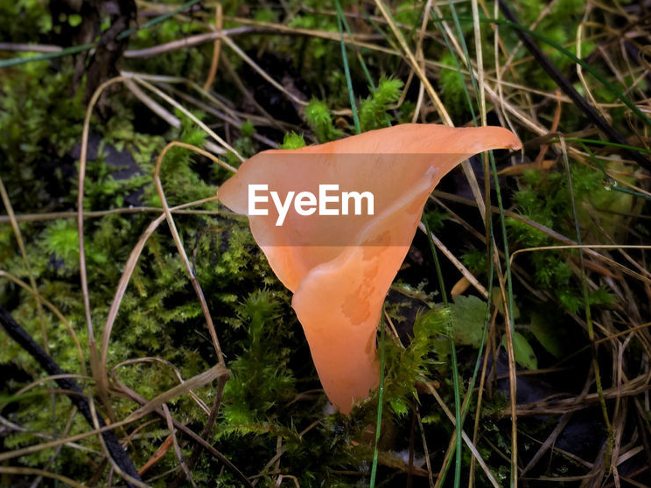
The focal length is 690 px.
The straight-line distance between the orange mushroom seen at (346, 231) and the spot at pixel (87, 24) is 9.7 centimeters.
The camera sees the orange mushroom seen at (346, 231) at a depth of 12.4 centimeters.
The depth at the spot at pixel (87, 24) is 17.3 centimeters.
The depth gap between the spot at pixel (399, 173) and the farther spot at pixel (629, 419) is 2.8 centimeters.
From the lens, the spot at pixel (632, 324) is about 15.3 centimeters away.
